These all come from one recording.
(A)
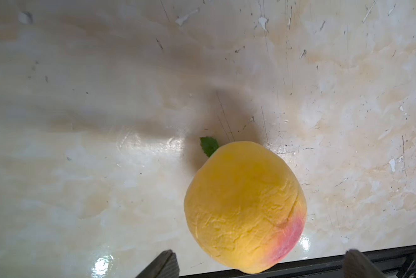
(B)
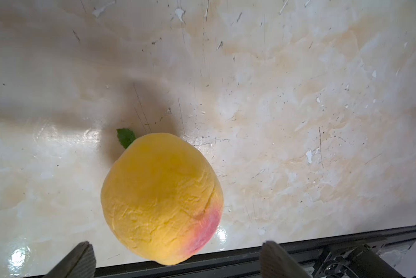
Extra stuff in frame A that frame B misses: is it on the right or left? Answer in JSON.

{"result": "left"}

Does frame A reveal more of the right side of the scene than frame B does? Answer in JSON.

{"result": "no"}

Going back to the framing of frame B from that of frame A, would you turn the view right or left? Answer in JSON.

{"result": "right"}

